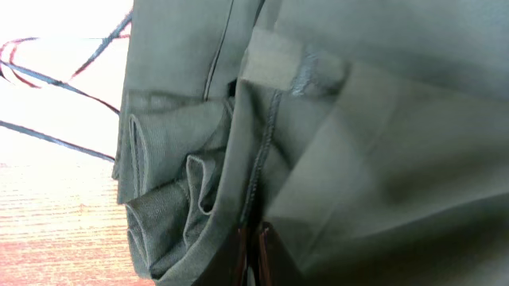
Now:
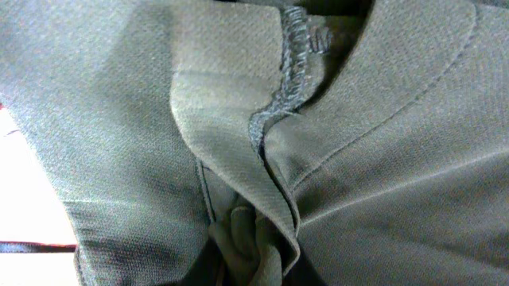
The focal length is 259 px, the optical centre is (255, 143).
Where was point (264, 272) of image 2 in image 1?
on the gripper
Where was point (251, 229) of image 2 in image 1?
on the gripper
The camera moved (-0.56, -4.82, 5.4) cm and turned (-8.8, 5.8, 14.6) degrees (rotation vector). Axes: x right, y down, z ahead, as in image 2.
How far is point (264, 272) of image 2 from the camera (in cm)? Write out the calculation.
Same point in image 1: it moves with the camera, so can't triangulate
Estimated depth: about 6.0 cm
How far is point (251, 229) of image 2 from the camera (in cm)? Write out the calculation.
Same point in image 1: it moves with the camera, so can't triangulate
Estimated depth: about 8.5 cm
